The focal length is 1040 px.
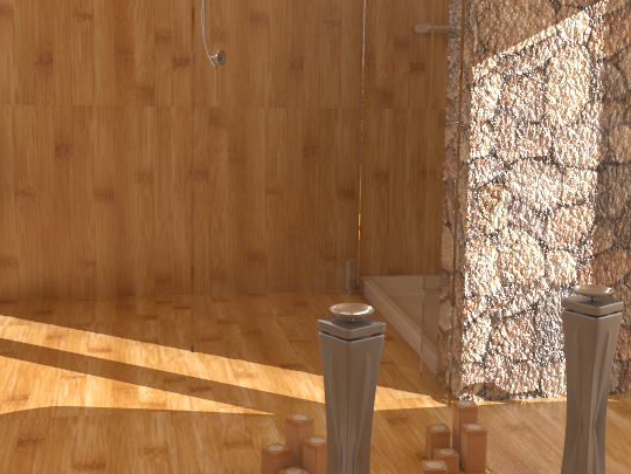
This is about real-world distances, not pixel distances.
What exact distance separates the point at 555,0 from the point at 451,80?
12.2 inches

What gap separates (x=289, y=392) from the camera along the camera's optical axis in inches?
105

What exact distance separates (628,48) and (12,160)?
80.7 inches

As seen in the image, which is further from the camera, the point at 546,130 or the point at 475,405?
the point at 546,130

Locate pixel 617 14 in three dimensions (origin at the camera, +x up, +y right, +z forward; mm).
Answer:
(538, 732, 2454)

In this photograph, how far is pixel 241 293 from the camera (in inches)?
122

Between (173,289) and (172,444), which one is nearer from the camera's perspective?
(172,444)

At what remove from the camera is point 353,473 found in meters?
1.62

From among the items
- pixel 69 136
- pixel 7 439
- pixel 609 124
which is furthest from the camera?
pixel 69 136

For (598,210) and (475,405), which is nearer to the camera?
(475,405)

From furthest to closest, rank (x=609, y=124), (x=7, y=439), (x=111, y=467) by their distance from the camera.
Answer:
(x=609, y=124), (x=7, y=439), (x=111, y=467)

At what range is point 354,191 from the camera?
365 centimetres

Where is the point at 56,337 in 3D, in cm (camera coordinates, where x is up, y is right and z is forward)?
(-30, -76, 313)

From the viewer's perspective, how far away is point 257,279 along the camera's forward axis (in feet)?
10.4

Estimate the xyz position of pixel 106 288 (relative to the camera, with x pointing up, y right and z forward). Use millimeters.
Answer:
(-175, -715, 3621)

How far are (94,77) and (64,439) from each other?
1.51 metres

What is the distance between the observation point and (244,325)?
3125 mm

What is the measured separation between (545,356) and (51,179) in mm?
1802

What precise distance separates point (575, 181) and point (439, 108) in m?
0.38

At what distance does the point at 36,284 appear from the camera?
358cm

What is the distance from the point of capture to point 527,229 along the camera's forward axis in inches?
99.0

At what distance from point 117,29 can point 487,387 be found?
5.80 ft

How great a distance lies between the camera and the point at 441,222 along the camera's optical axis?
2.59 meters
